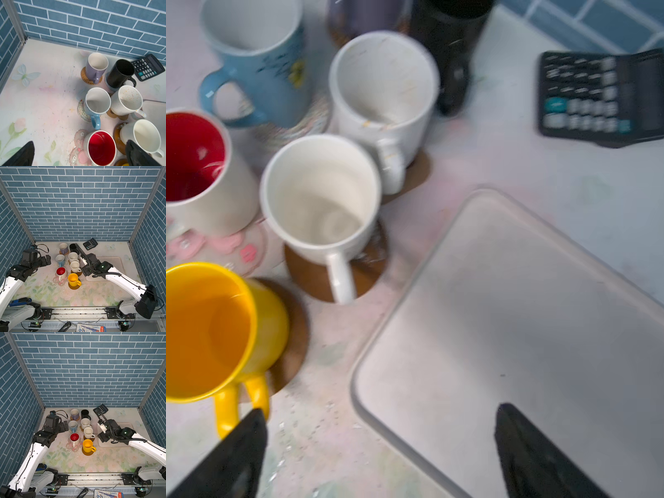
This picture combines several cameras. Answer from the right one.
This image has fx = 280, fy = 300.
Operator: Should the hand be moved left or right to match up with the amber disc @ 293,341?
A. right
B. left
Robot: B
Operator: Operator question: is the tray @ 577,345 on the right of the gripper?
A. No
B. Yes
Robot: B
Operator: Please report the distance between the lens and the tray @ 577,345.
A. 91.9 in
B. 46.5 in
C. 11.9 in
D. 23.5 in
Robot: C
